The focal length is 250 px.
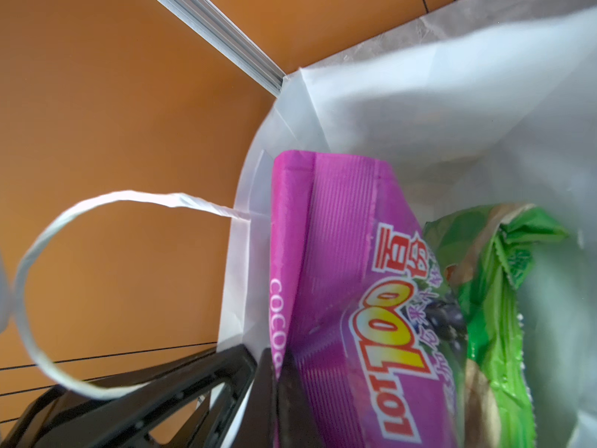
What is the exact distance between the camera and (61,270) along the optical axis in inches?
14.38

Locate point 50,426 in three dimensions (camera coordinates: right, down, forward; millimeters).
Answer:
(-95, 72, 89)

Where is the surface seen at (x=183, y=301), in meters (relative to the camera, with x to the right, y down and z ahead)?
(-0.245, 0.153, 0.517)

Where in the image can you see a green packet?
(500, 271)

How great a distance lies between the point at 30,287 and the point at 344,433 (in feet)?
1.60

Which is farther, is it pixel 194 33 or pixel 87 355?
pixel 194 33

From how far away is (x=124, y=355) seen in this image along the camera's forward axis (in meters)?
0.45

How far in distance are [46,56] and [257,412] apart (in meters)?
0.52

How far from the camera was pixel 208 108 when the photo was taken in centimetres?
51.6

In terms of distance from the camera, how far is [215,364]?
0.11 meters

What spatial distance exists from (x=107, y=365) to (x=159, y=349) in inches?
3.55

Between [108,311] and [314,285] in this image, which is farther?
[108,311]

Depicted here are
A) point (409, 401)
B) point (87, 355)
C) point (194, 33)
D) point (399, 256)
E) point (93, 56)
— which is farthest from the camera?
point (194, 33)

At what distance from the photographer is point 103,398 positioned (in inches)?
3.83

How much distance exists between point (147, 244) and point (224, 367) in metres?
0.43

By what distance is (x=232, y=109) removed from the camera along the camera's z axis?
1.838ft

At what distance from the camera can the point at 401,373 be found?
92 millimetres

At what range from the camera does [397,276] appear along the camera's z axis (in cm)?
10.9

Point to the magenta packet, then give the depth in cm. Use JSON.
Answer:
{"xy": [345, 232], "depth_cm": 10.1}
